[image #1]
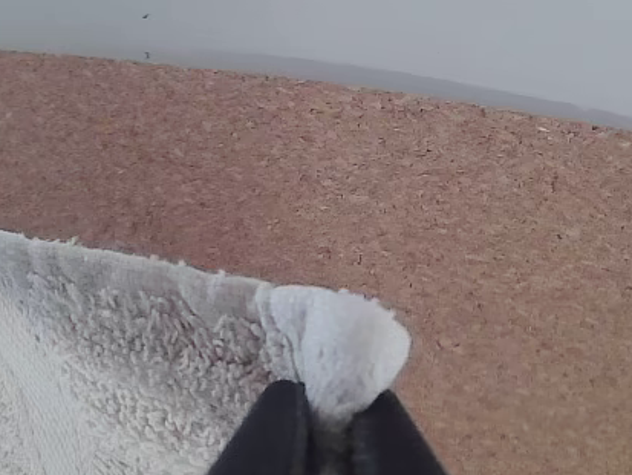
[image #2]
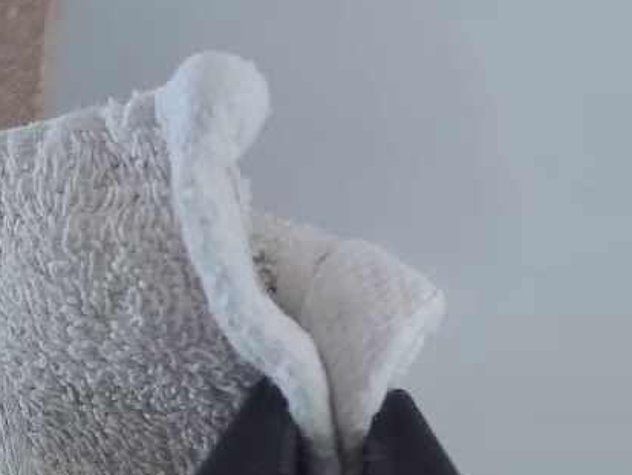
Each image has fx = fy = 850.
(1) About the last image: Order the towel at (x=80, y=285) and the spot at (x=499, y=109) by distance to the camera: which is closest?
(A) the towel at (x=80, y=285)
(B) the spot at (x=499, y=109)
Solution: A
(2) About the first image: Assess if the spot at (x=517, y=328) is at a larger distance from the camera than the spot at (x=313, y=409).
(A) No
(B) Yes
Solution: B
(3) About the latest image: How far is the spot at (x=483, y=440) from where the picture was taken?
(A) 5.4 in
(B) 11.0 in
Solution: A
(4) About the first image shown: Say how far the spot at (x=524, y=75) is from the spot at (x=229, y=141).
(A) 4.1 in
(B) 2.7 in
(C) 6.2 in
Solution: B
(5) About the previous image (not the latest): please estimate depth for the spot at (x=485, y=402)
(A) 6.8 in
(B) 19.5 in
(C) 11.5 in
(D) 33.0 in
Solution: A
